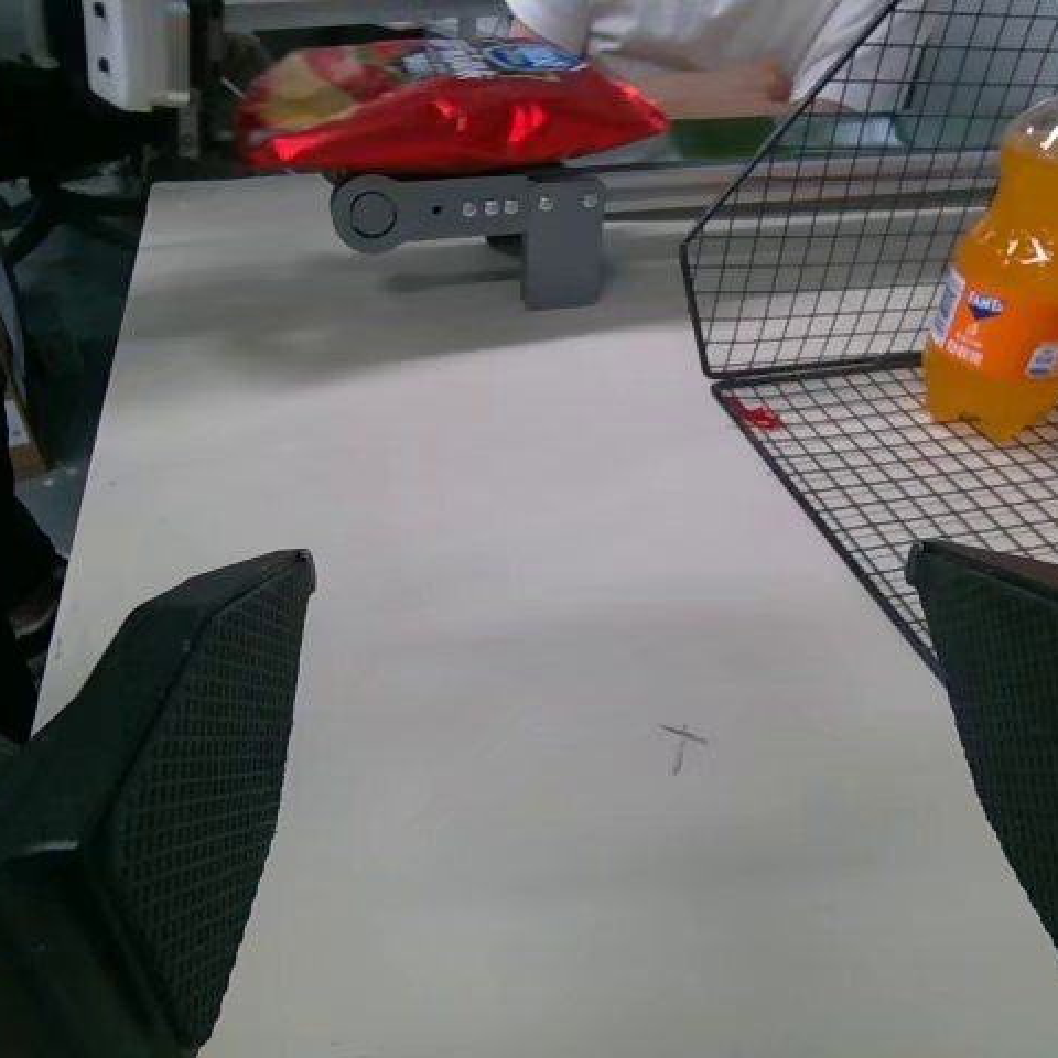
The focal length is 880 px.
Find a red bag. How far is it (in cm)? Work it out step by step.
Location: (422, 109)
Endpoints: (243, 106), (655, 106)
Size in pixels = 655 − 243 = 412 px
Actual size ≈ 20.6 cm
Depth = focal length × actual size ÷ size in pixels = 880 × 20.6 ÷ 412 = 44.0 cm
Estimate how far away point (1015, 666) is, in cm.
8.1
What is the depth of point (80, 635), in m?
0.281
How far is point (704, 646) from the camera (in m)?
0.285
